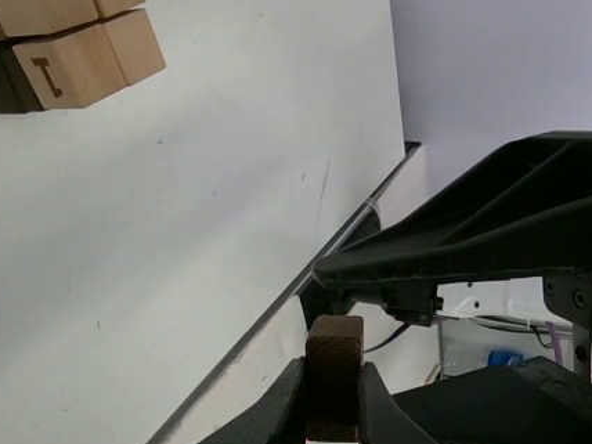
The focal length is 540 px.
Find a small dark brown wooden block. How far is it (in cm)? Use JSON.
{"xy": [335, 343], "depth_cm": 14.2}
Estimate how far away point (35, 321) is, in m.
0.323
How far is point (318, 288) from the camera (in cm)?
61.3
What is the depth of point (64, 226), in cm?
33.1
